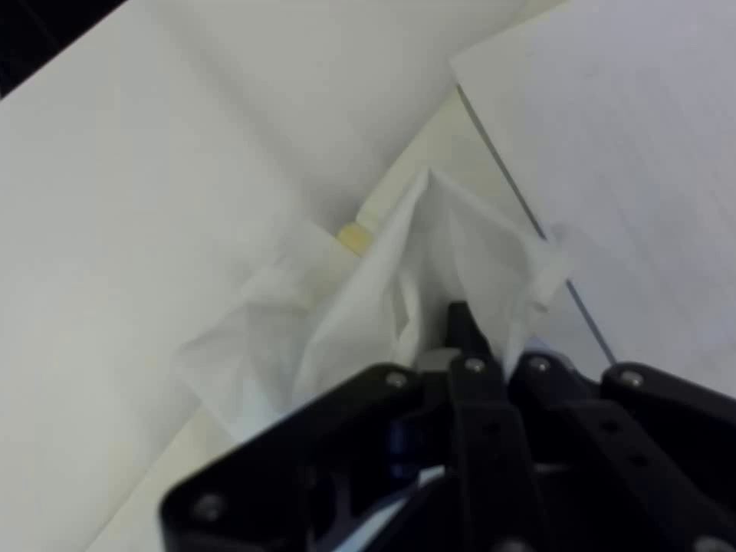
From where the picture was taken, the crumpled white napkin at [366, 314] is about 0.16 m away.
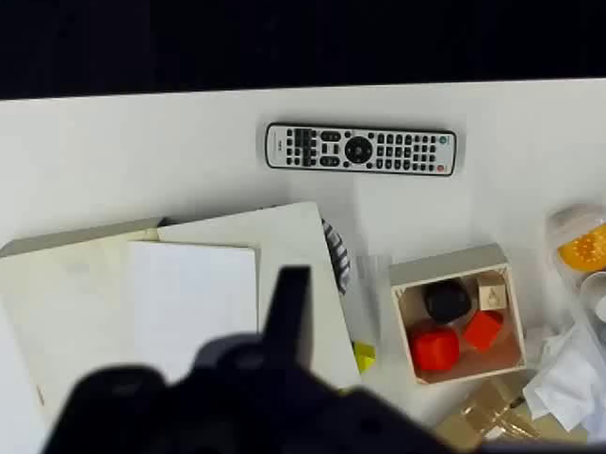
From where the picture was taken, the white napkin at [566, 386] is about 0.77 m away.
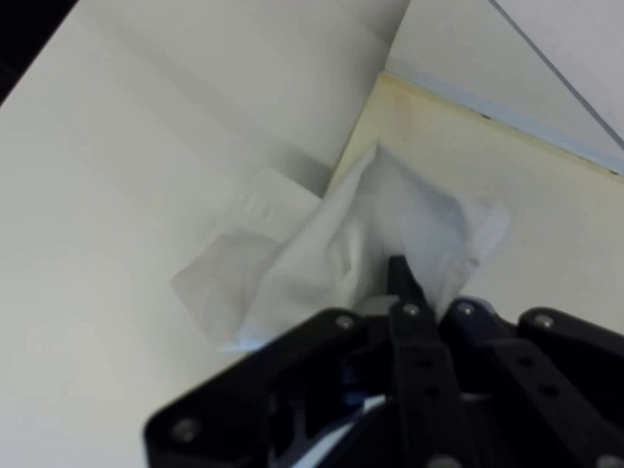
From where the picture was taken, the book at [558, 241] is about 0.19 m away.
